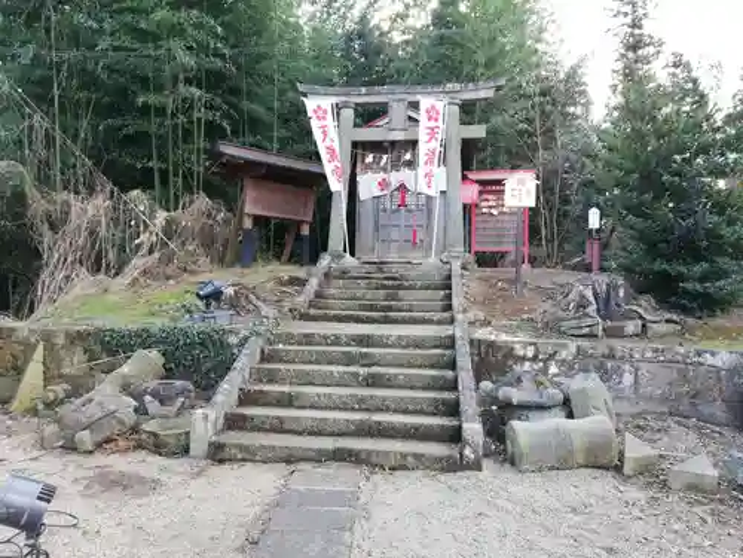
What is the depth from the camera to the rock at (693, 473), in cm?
419.5
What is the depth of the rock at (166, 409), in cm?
546.1
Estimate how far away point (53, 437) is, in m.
5.066
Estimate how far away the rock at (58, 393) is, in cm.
628.9
